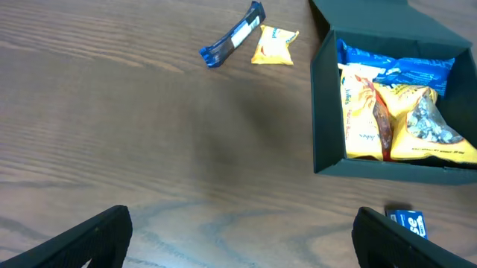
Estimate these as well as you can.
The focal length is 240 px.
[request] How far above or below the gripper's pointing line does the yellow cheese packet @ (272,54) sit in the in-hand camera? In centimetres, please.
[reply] up 2 cm
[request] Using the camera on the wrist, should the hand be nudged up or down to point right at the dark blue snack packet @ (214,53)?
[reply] up
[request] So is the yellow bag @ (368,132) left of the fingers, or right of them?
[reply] right
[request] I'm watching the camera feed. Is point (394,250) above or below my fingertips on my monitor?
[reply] below
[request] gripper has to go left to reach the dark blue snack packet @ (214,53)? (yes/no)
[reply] yes
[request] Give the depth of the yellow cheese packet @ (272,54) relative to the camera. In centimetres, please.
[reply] 36 cm
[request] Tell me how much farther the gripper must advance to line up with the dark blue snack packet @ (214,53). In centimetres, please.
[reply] 30 cm
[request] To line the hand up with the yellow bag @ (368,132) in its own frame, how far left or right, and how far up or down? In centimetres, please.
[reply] right 15 cm and down 5 cm
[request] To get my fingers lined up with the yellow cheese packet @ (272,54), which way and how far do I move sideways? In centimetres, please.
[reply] right 5 cm
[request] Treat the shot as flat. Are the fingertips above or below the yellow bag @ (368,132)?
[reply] below
